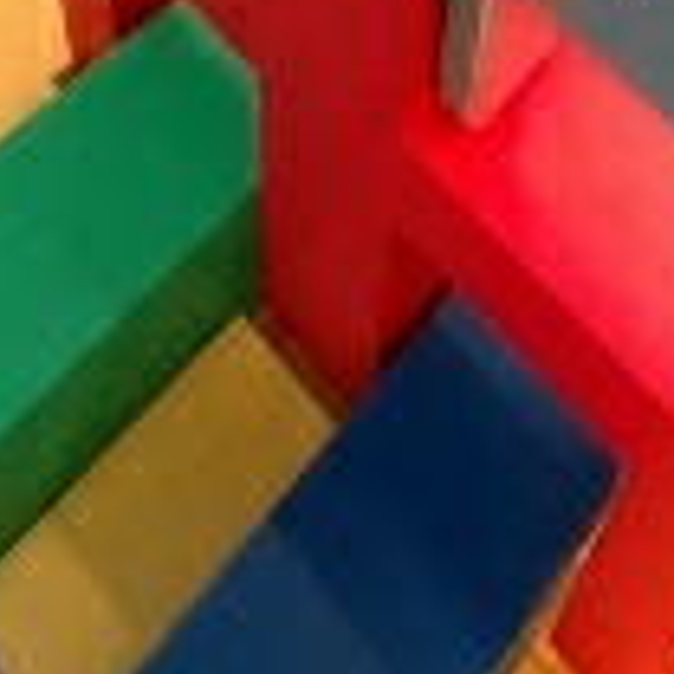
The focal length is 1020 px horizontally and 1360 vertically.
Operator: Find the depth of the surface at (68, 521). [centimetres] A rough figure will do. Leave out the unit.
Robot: 18
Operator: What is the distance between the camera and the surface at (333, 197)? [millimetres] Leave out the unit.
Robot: 166
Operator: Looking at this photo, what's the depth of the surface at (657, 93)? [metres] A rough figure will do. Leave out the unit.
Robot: 0.32
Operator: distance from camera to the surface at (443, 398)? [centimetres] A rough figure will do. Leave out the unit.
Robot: 17
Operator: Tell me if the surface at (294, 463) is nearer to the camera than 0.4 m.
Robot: Yes
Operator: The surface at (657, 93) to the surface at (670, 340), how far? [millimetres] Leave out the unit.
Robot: 209
